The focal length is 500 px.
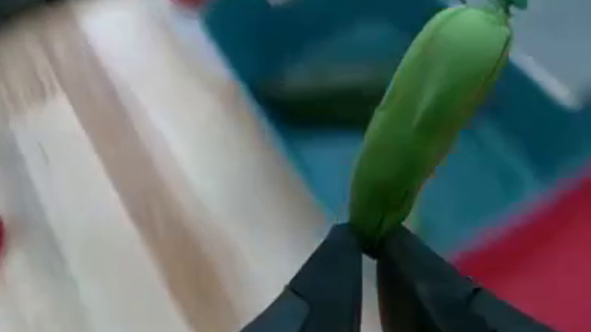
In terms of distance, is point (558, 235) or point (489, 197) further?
point (489, 197)

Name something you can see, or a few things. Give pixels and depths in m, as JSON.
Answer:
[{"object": "slim green pepper", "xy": [425, 116], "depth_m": 0.090}]

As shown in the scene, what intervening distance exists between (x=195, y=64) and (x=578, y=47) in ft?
4.414

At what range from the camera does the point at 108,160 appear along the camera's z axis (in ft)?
1.105

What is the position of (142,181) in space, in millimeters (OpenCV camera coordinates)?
(-97, 10, 323)

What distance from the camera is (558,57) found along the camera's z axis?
1354 millimetres

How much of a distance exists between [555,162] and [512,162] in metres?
0.030

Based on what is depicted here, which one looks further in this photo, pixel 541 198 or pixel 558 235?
pixel 558 235

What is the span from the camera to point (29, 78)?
1.287 feet

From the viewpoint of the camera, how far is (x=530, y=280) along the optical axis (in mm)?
251

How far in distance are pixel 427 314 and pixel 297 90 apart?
0.247m

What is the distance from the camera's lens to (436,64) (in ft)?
0.287

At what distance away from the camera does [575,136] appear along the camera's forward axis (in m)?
0.235

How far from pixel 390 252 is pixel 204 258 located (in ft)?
0.700

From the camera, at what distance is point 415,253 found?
0.088 m

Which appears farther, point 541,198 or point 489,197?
point 489,197

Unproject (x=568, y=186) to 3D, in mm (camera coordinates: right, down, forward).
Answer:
(113, 8, 198)

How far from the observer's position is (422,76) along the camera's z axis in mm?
89
